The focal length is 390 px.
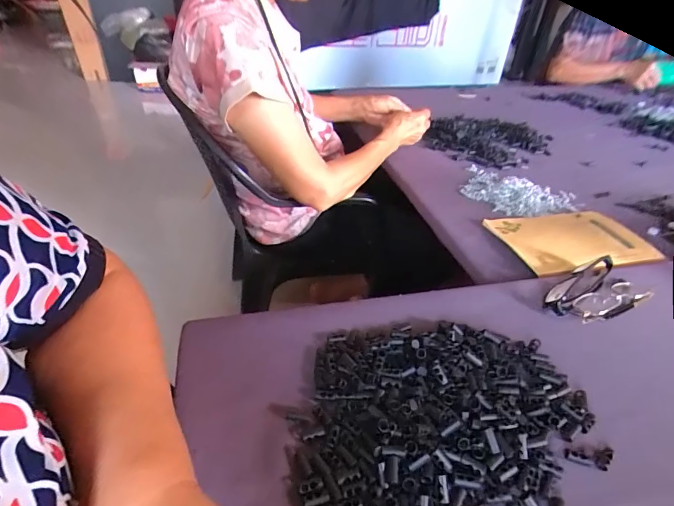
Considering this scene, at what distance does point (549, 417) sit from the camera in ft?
1.081

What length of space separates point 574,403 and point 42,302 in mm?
416

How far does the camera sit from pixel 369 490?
0.925 ft

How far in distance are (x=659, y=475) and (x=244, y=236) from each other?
745mm

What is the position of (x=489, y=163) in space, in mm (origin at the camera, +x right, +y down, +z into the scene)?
(316, -186, 807)

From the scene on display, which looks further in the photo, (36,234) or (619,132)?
(619,132)

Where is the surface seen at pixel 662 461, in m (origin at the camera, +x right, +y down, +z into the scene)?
(0.274, 0.175, 0.328)

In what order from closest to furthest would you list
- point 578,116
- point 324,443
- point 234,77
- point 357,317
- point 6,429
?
point 6,429 < point 324,443 < point 357,317 < point 234,77 < point 578,116

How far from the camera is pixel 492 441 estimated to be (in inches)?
12.06

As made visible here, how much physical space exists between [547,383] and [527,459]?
0.087 meters

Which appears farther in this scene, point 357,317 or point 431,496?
point 357,317

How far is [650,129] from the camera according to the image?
1.085m

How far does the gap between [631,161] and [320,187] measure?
0.735 metres

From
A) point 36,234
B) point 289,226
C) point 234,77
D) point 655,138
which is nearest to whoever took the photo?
point 36,234

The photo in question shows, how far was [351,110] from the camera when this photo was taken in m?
0.926

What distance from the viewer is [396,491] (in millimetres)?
281

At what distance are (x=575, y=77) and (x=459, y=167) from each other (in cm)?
116.4

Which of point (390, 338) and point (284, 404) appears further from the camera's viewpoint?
point (390, 338)

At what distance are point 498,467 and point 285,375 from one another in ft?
0.613

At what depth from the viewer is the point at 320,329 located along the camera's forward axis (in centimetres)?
40.3

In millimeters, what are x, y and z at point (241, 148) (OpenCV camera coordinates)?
(-170, -185, 693)

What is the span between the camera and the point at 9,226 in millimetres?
213

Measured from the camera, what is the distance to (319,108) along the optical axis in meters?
0.922
